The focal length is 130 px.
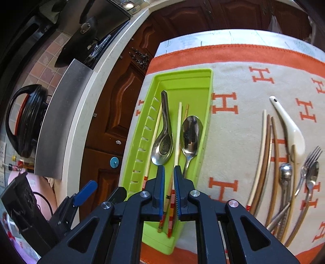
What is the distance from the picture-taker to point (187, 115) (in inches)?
8.76

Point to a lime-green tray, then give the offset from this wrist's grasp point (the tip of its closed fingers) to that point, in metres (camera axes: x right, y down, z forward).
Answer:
[207, 113], offset (0.051, -0.070, 0.028)

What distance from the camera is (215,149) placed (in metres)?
0.186

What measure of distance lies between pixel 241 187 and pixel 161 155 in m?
0.141

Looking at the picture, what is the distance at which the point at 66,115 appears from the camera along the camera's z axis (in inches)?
10.13

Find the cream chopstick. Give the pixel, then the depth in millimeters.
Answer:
(179, 130), 209 millimeters

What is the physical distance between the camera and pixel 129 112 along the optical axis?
0.440 meters

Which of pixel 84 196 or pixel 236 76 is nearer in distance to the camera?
pixel 84 196

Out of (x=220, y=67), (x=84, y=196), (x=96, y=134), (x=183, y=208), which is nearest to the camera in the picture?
(x=183, y=208)

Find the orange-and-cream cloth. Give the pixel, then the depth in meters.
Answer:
(233,132), 0.178 meters

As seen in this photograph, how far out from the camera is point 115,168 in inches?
15.11

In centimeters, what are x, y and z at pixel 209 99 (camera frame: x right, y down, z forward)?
(5.8, -5.5, 16.1)

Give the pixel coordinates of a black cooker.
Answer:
[24,120]

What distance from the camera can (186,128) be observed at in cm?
18.7

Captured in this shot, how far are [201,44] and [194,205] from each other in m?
0.370

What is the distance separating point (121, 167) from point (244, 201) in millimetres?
254

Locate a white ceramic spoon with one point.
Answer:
(292, 130)

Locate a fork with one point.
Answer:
[313, 154]

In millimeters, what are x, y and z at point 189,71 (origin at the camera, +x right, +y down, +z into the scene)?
(38, -118, 195)

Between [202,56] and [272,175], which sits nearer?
[272,175]

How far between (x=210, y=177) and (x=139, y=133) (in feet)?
0.454

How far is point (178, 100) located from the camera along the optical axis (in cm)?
24.1

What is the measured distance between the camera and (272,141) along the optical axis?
14.3 cm
